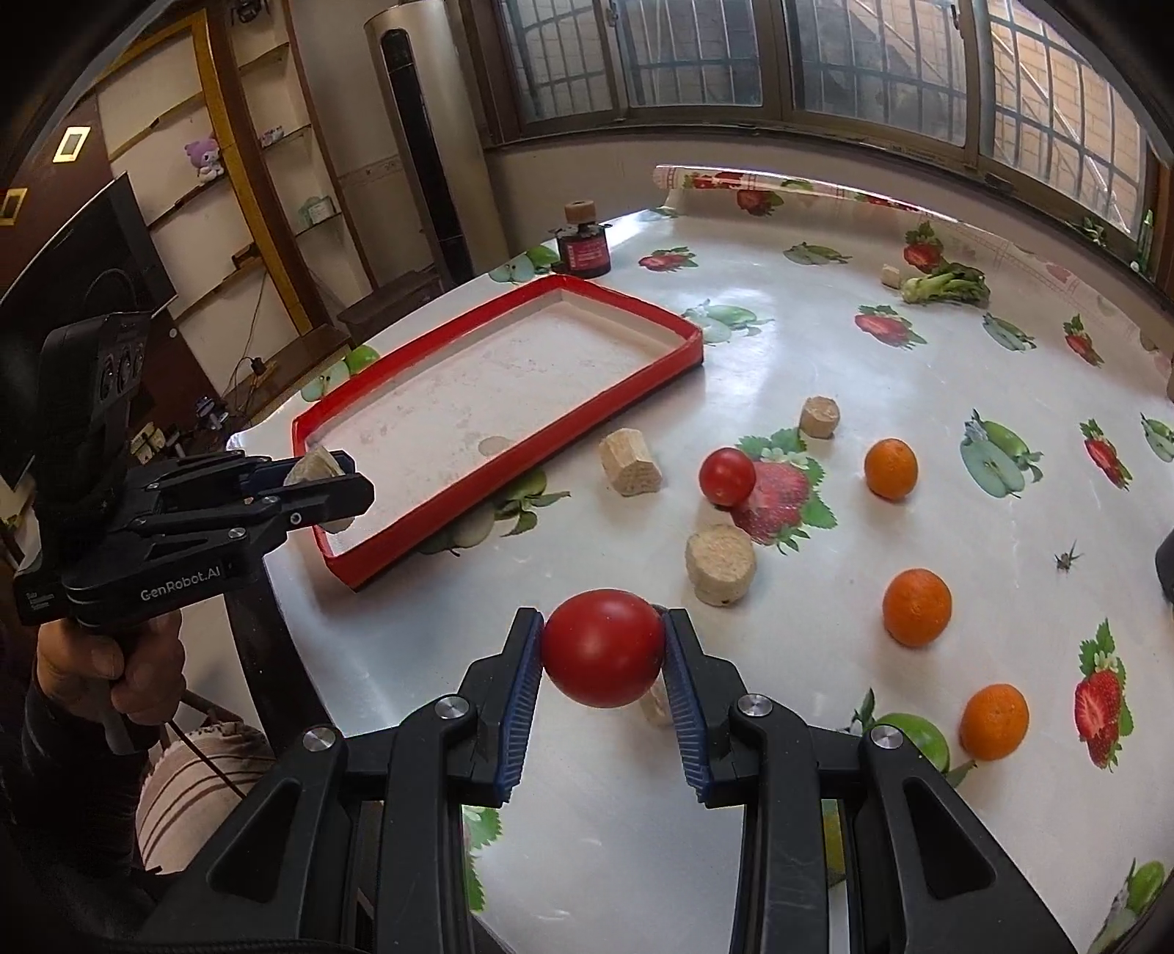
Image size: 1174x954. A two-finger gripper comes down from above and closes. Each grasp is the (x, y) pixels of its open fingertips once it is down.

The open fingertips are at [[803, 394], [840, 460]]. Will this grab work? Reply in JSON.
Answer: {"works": true}

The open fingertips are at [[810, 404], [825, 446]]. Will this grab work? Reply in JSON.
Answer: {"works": true}

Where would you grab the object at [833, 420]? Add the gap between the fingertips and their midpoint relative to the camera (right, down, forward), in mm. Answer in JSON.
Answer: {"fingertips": [[792, 401], [847, 451]], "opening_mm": 56, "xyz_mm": [143, -52, 267]}

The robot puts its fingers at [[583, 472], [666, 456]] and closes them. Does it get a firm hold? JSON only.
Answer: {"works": true}

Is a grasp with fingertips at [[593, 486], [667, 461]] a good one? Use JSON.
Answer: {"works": true}

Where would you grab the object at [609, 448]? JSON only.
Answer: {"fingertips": [[588, 481], [666, 459]]}

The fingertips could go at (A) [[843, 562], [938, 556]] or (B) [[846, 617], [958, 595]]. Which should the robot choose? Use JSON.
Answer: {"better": "B", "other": "misses"}

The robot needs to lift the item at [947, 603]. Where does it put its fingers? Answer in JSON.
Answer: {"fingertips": [[870, 575], [946, 658]]}

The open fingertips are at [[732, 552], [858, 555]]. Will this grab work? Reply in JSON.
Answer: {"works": false, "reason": "finger_hits_object"}

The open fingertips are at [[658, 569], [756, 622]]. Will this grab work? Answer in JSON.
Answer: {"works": true}

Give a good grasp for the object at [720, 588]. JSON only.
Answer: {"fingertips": [[663, 569], [772, 584]]}

